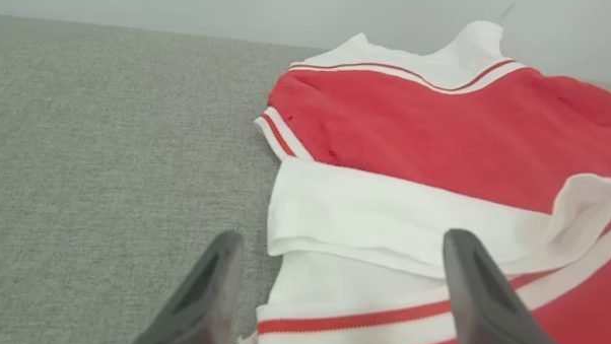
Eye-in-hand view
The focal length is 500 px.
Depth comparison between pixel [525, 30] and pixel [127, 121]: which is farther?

pixel [525, 30]

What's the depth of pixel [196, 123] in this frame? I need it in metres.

0.255 m

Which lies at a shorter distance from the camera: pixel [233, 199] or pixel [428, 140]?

pixel [233, 199]

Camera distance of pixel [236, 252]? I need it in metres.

0.106 m

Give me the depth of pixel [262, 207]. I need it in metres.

0.211 m

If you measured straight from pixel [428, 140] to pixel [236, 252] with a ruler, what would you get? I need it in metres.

0.184 m

